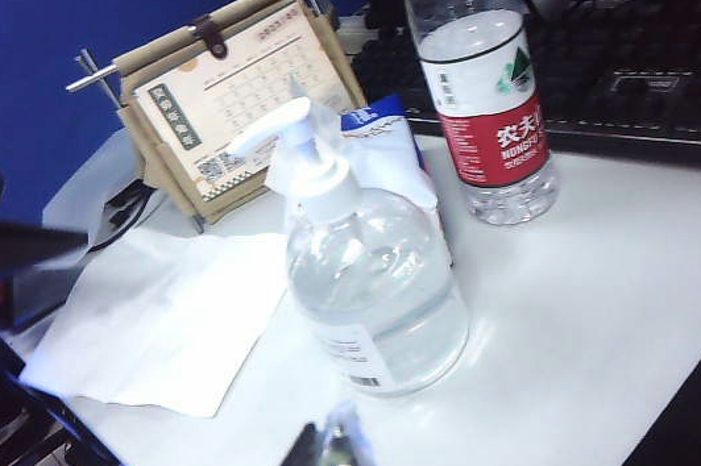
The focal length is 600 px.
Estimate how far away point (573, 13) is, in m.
0.511
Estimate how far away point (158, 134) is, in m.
0.530
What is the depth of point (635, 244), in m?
0.357
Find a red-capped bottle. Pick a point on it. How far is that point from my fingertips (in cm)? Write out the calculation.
Where the fingertips would meet: at (323, 432), depth ~ 9.6 cm
Red-capped bottle: at (464, 0), depth ~ 32.1 cm
Ahead = object depth - fingertip depth = 32.1 - 9.6 = 22.5 cm
Right of the fingertips ~ 5.4 cm
Down from the fingertips ~ -14.3 cm
Distance = sqrt(ahead**2 + right**2 + down**2) = sqrt(22.5**2 + 5.4**2 + (-14.3)**2) = 27.2 cm
